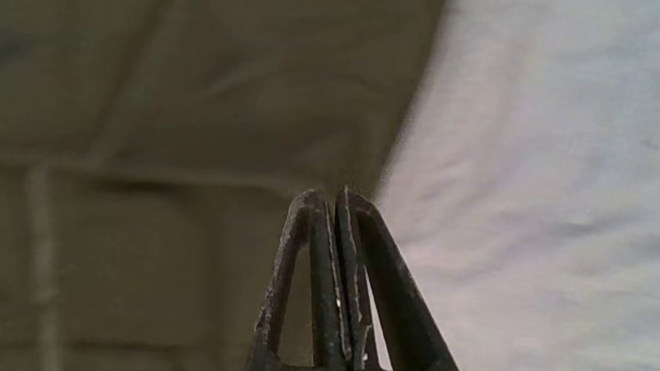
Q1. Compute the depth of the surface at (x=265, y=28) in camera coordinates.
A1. About 31.7 centimetres.

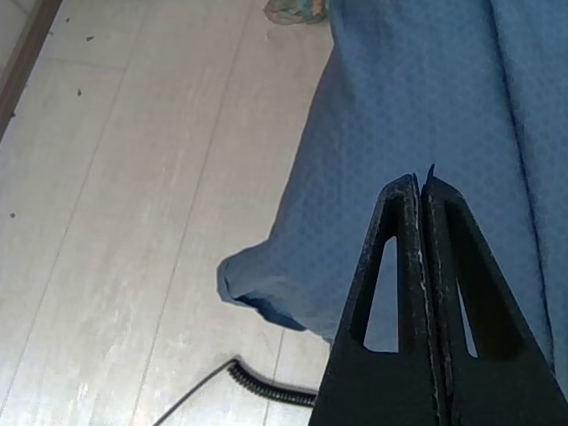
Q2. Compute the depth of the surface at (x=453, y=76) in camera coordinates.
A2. About 32.1 centimetres.

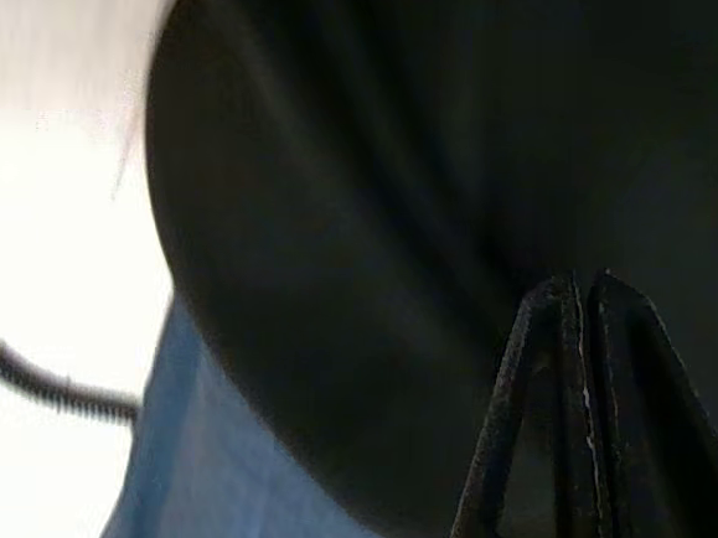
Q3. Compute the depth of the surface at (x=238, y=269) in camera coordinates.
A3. About 19.6 centimetres.

